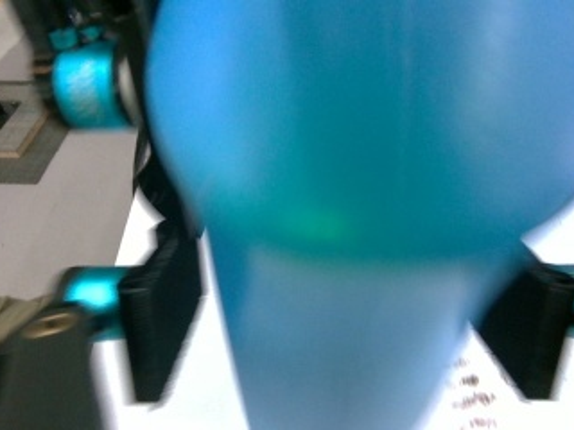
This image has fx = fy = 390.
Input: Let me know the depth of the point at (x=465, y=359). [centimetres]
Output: 24.2 centimetres.
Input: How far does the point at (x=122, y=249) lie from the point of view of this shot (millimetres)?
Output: 296 millimetres.
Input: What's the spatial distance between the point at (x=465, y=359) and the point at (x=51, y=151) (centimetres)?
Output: 156.6 centimetres.
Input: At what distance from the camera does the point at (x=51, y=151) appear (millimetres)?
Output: 1420 millimetres.
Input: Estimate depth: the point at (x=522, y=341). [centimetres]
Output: 7.6 centimetres.
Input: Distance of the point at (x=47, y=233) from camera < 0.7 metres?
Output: No.
